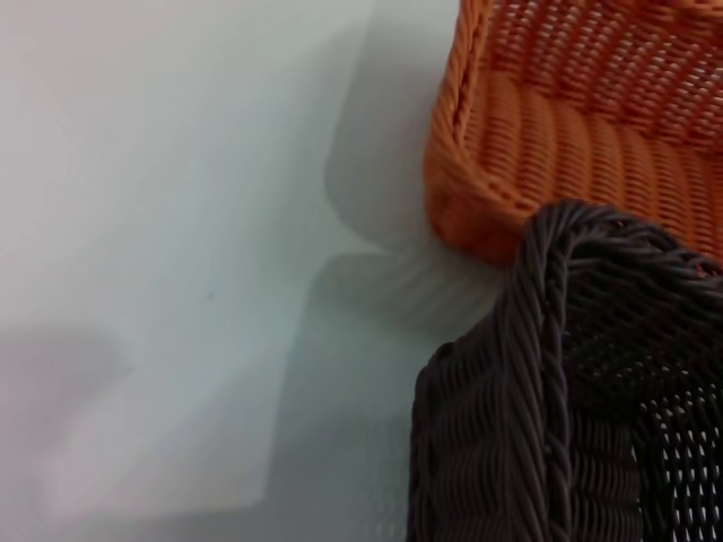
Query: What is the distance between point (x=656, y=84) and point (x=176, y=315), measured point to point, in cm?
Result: Straight line: 34.2 centimetres.
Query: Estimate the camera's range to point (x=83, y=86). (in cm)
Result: I'd estimate 36.9 centimetres.
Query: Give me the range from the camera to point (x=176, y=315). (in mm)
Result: Approximately 320 millimetres.
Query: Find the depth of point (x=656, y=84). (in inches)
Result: Its depth is about 17.9 inches.
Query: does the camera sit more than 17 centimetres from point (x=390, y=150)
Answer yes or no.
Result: yes
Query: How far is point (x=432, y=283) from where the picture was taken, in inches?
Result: It's 14.6 inches away.
